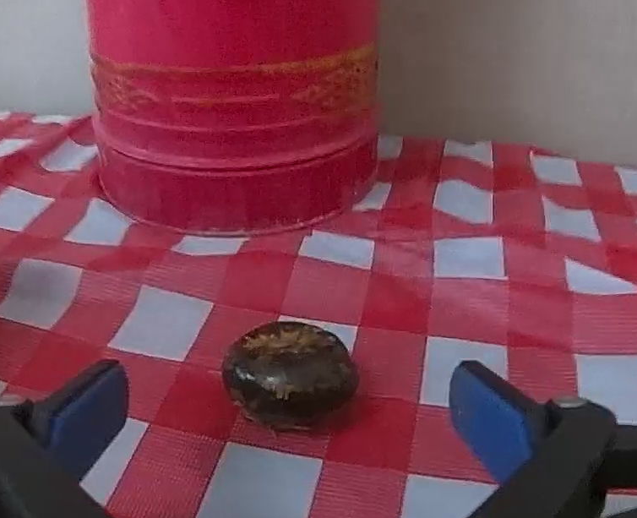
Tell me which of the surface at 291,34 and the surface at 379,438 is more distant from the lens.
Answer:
The more distant is the surface at 291,34.
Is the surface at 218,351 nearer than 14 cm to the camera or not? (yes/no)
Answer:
no
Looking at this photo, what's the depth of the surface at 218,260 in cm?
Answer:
It's about 25.8 cm away.
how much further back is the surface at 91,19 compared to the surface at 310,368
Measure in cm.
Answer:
Roughly 8.2 cm farther from the camera.
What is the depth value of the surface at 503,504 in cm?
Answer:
Around 6.7 cm.
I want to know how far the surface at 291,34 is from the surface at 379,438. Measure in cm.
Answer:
roughly 16.0 cm
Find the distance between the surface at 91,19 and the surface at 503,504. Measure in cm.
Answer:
roughly 27.0 cm
